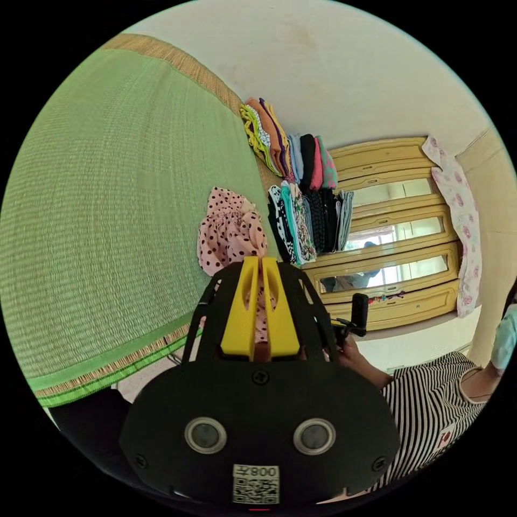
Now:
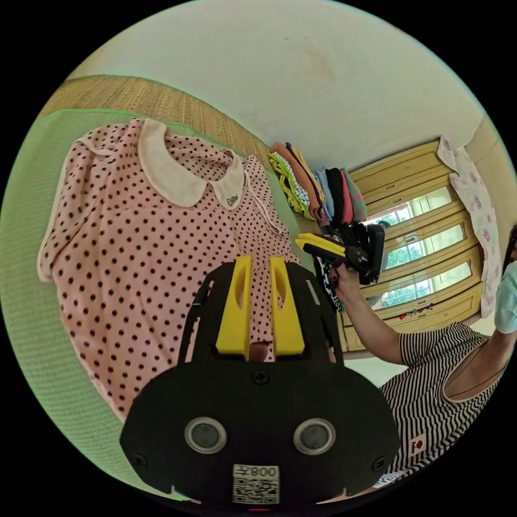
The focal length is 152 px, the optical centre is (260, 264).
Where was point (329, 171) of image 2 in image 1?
[303, 137]
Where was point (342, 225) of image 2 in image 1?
[311, 190]
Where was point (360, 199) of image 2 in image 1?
[331, 166]
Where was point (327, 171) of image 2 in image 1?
[301, 137]
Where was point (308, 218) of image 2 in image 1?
[270, 167]
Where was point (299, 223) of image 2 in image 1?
[259, 167]
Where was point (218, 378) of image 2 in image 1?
on the gripper
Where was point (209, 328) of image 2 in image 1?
on the gripper
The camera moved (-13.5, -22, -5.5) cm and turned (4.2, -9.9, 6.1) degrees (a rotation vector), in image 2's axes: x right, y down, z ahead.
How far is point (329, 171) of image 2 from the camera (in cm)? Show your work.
Same point in image 1: (303, 137)
Lens distortion: too large to triangulate
Estimated depth ≈ 89.5 cm
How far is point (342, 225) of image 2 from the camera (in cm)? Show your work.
Same point in image 1: (311, 190)
Lens distortion: too large to triangulate
Estimated depth ≈ 99.5 cm
